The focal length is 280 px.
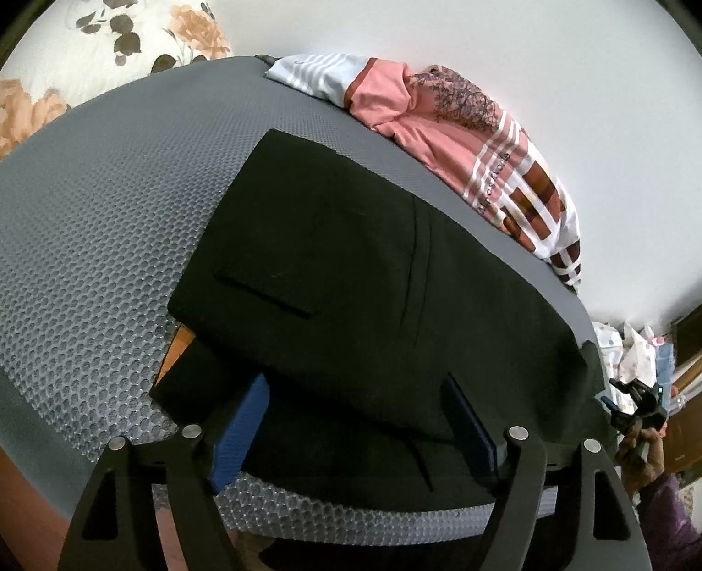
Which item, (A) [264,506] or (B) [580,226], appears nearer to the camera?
(A) [264,506]

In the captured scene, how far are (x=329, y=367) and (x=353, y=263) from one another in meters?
0.06

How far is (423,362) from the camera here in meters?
0.14

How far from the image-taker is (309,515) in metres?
0.10

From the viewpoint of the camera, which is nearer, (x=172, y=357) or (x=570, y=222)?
(x=172, y=357)

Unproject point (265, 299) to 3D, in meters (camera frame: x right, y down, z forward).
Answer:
(-0.037, 0.006, 0.119)

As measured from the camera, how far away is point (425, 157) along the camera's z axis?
1.453 ft

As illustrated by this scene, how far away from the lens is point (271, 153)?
15.5cm

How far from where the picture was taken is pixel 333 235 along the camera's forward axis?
0.15 meters

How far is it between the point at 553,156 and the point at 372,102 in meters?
0.48

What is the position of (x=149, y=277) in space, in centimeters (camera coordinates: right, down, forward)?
(-11.0, -0.6, 12.5)

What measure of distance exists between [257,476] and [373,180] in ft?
0.59

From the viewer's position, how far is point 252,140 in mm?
238

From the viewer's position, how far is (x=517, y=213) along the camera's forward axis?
48.2 cm

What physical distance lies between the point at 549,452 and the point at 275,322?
116 mm

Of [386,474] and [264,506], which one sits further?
[386,474]

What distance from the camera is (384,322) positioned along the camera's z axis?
14.1 cm

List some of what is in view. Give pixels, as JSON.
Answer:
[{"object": "grey honeycomb mat", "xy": [87, 245]}]
